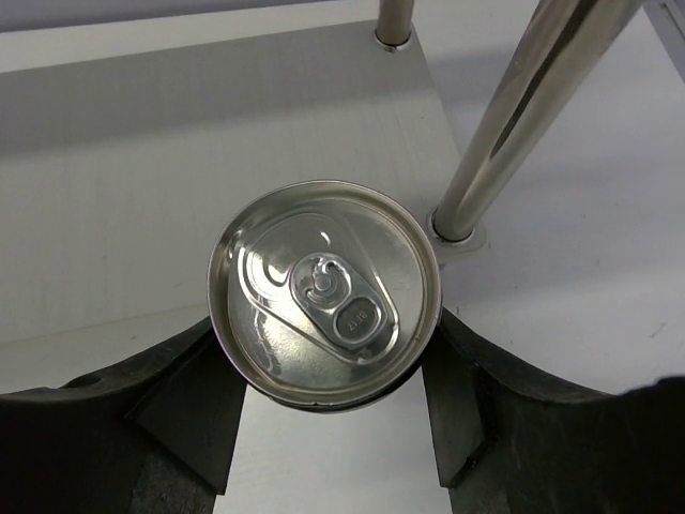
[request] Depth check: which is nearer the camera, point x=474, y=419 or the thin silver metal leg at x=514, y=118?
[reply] point x=474, y=419
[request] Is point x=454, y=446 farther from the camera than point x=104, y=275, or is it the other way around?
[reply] point x=104, y=275
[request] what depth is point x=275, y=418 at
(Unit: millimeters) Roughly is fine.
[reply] ~284 mm
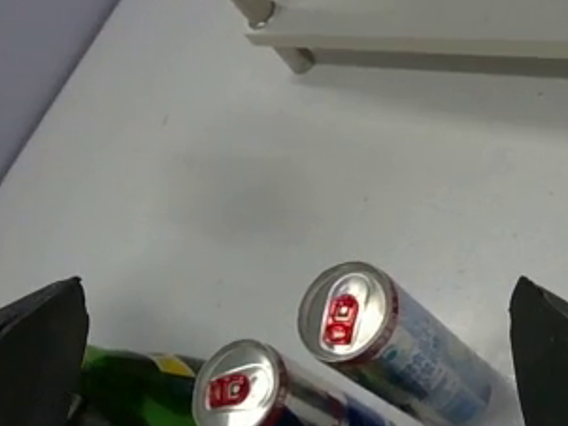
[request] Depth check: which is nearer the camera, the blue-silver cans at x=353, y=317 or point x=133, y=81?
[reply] the blue-silver cans at x=353, y=317
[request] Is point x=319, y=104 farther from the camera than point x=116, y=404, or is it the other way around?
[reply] point x=319, y=104
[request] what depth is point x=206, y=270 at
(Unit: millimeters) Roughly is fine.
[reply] ~613 mm
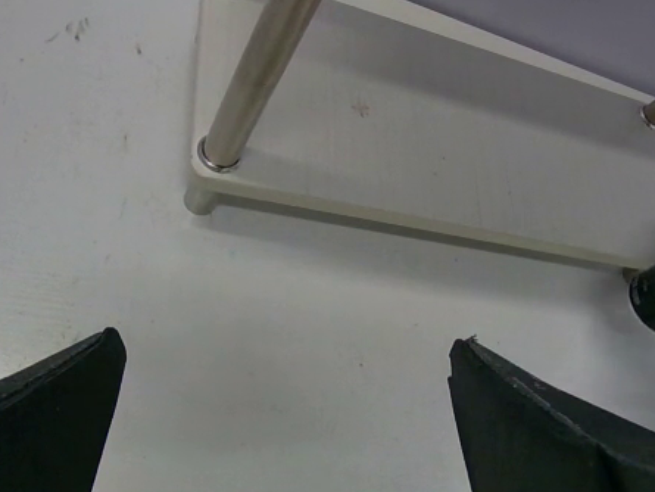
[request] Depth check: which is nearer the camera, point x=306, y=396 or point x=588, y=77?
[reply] point x=306, y=396
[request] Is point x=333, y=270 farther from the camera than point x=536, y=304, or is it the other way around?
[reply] point x=536, y=304
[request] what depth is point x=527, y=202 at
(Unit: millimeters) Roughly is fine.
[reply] ~496 mm
